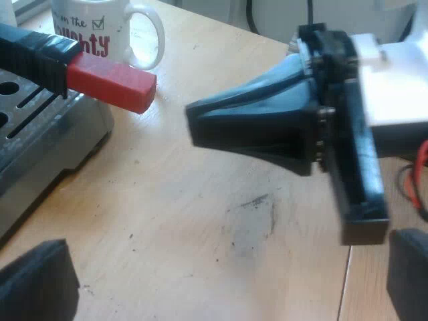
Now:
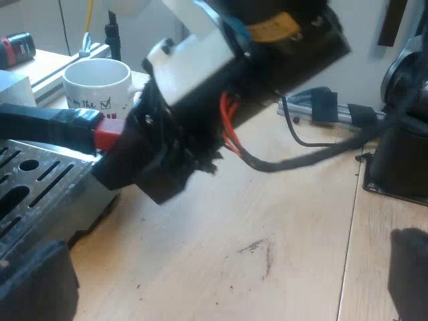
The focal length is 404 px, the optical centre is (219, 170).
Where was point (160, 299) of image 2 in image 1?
[156, 251]
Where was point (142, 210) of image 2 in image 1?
[135, 152]
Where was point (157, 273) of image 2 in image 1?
[152, 222]
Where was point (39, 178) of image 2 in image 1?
[19, 105]
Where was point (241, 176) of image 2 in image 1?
hidden
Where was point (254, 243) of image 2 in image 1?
[258, 197]
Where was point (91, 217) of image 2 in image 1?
[79, 154]
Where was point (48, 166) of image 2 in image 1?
[30, 91]
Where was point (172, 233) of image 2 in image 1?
[170, 180]
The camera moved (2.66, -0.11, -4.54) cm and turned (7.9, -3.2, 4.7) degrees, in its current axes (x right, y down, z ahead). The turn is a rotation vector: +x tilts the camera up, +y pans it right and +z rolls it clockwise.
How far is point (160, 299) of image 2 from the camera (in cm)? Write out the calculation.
Same point in image 1: (156, 251)
Lens distortion: small
Corrected for the turn = (156, 251) rotated by (-7.9, 3.2, -4.7) degrees = (186, 314)
Parallax in x = 186 - 160 = 26 px
Pixels from centre = 186 - 219 = -33 px
Depth = (focal length · move right - pixels from centre · move ahead) / parallax = (404 · 2.66 - (-33) · (-4.54)) / 26 = (1074.64 - 149.82) / 26 = 924.82 / 26 = 35.6 cm
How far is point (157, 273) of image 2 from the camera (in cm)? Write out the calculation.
Same point in image 1: (152, 222)
Lens distortion: small
Corrected for the turn = (152, 222) rotated by (-7.9, 3.2, -4.7) degrees = (180, 284)
Parallax in x = 180 - 157 = 23 px
Pixels from centre = 180 - 219 = -39 px
Depth = (focal length · move right - pixels from centre · move ahead) / parallax = (404 · 2.66 - (-39) · (-4.54)) / 23 = (1074.64 - 177.06) / 23 = 897.58 / 23 = 39.0 cm
